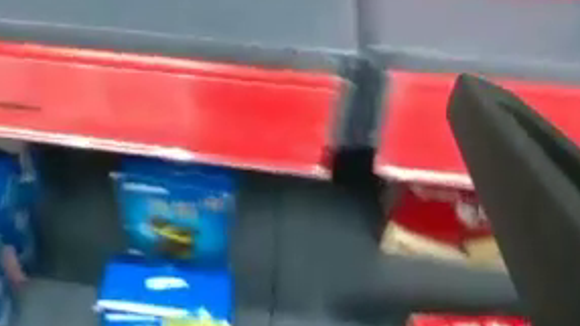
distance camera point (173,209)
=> 54.8 cm
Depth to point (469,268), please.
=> 65.2 cm
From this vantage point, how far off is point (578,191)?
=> 10.3 cm
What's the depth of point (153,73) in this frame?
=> 24.3 cm
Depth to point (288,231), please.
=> 65.6 cm
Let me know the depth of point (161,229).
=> 57.0 cm
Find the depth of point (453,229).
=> 62.2 cm
